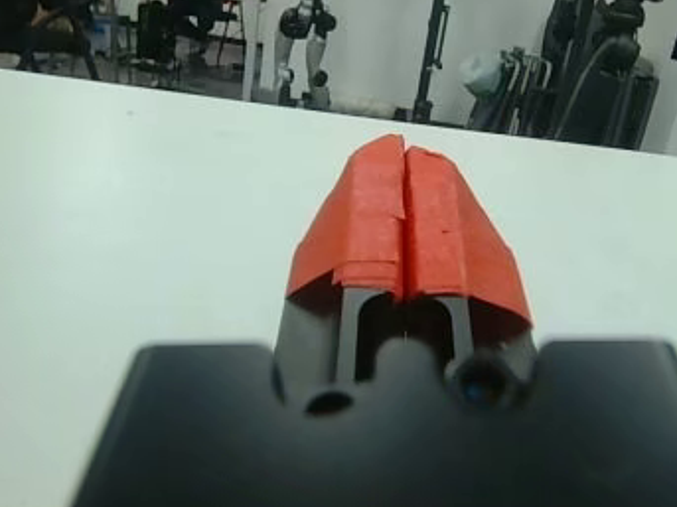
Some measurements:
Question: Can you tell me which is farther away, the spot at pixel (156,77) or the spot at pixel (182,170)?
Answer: The spot at pixel (156,77)

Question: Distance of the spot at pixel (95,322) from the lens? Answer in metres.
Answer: 0.229 meters

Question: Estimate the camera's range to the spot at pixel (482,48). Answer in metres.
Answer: 3.205 meters

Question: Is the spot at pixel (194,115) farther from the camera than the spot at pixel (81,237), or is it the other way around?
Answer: The spot at pixel (194,115)

